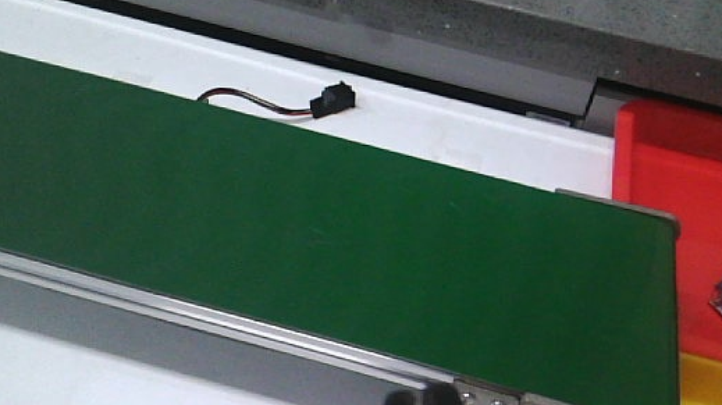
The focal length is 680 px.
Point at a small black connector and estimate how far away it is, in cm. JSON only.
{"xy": [338, 98], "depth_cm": 56.3}
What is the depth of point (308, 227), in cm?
38.3
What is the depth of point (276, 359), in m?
0.406
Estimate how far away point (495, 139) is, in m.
0.569
